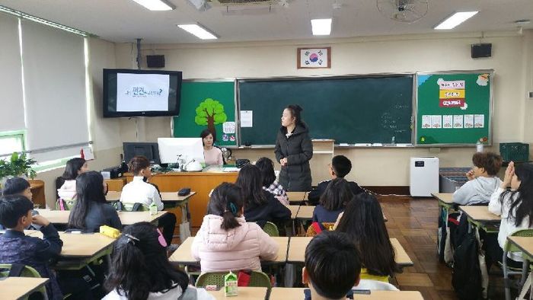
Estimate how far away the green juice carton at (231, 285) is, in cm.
208.4
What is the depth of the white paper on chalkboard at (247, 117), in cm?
775.8
